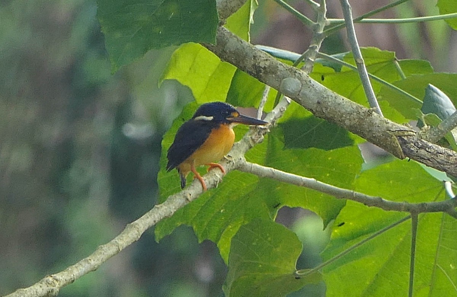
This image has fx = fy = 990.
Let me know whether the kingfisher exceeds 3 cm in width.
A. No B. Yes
B
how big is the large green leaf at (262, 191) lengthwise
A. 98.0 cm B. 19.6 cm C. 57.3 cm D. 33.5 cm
B
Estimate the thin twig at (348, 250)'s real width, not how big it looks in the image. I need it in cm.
0.3 cm
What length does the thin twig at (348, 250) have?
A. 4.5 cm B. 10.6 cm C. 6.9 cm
B
